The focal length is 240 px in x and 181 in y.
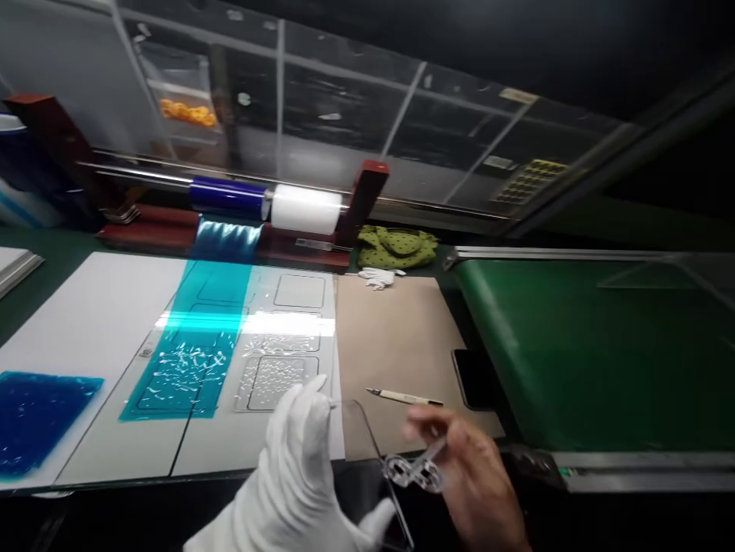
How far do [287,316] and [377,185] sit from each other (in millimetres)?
405

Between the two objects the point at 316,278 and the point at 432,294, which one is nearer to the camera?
the point at 316,278

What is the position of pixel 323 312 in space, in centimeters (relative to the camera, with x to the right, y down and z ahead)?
(-10.6, 11.4, 55.7)

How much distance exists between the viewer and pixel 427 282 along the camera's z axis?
71.9cm

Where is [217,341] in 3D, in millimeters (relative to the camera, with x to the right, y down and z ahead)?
(-289, 169, 436)

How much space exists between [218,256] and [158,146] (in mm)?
327

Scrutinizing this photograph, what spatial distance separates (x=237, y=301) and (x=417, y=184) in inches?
23.13

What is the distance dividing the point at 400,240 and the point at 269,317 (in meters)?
0.467

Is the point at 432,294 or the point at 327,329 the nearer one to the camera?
the point at 327,329

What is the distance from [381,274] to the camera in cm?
64.9

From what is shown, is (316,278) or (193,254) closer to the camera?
(193,254)

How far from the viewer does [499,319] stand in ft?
1.468

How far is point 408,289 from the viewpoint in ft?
2.199

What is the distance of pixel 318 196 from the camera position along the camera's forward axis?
18.70 inches

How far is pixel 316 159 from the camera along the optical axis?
585 mm

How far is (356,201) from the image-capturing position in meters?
0.475

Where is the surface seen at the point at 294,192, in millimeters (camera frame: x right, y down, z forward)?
(-144, -218, 457)

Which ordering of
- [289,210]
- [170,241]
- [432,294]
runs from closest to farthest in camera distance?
[289,210], [170,241], [432,294]

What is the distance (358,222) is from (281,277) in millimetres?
265

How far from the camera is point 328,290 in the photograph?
0.602 meters

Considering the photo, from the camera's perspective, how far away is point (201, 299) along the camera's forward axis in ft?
1.589

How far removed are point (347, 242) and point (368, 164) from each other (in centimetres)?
23.7

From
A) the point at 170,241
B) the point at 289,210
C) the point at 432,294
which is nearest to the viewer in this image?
the point at 289,210
